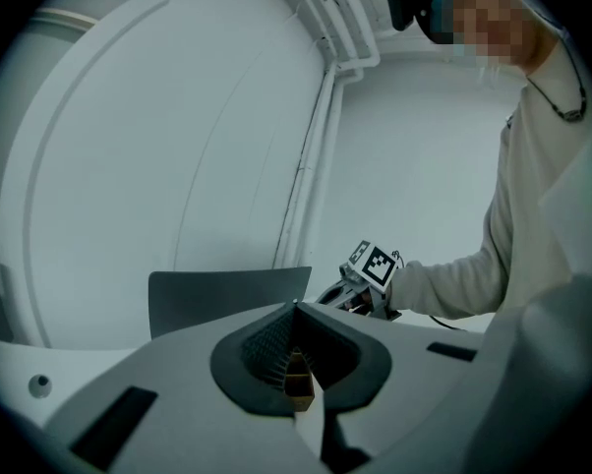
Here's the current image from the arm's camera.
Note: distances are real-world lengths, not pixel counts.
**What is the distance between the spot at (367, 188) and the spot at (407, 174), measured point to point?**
33.8 centimeters

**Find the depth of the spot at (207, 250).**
49.6 centimeters

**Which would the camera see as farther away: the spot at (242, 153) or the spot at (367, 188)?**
the spot at (367, 188)

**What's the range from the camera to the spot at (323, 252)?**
111.8 centimeters

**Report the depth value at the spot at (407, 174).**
91.8 centimeters

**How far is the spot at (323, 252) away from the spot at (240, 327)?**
108.3 centimeters

